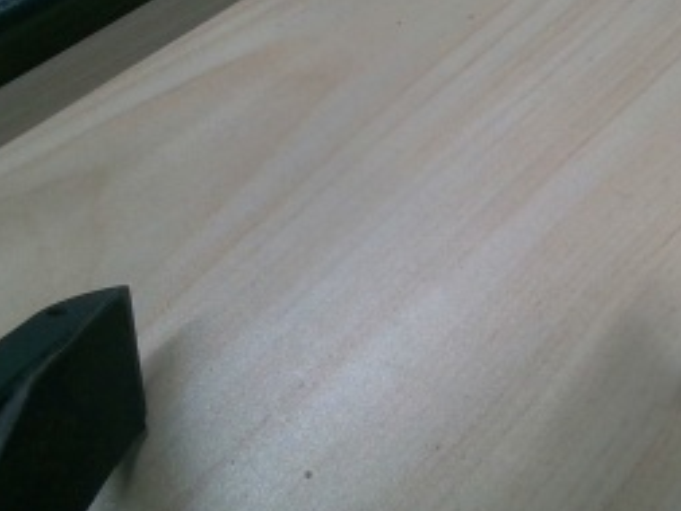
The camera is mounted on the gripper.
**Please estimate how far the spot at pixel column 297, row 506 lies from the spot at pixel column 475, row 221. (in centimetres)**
8.4

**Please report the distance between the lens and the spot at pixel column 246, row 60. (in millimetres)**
191

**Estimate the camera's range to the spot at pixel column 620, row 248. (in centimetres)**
14.8

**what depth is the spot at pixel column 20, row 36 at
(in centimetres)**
18.4

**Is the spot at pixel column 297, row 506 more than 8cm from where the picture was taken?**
Yes.

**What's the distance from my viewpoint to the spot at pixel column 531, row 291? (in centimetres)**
14.4

